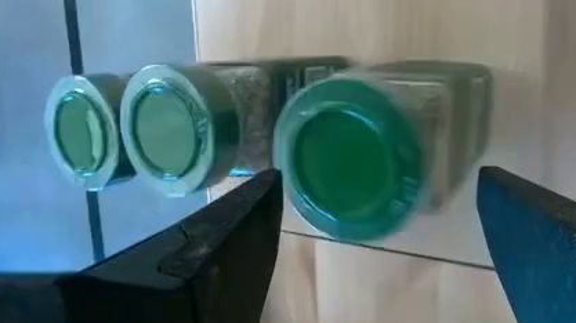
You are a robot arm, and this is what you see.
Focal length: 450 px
Identify whether the green-capped spice jar at (x=199, y=109) is left or right of the gripper in the image.
A: right B: left

B

Figure out the distance from the fingertips to the green-lidded jar at (x=83, y=102).
A: 20.6 cm B: 12.0 cm

B

Along the gripper's forward direction, how far do the fingertips have left to the green-capped spice jar at (x=199, y=109)?
A: 1.9 cm B: 1.0 cm C: 3.6 cm

C

up or down, end-effector frame, gripper line to the green-capped spice jar at (x=199, y=109), how far
I need it in cm.

0.7 cm up

